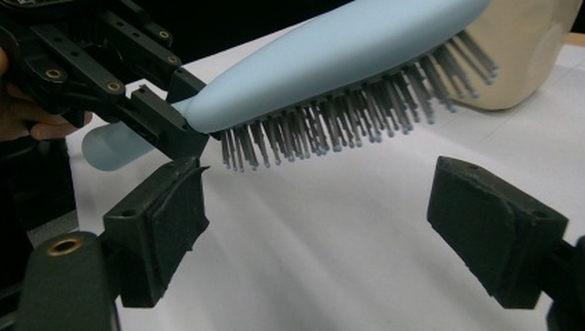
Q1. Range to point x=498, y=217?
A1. around 7.2 centimetres

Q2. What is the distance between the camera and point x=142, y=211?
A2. around 6.6 centimetres

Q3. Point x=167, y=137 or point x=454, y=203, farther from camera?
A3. point x=167, y=137

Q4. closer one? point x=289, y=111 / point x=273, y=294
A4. point x=289, y=111

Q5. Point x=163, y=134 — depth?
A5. around 14.2 centimetres

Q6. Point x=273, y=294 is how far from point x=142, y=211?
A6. around 11.3 centimetres

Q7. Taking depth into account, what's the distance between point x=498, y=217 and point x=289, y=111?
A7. around 7.5 centimetres

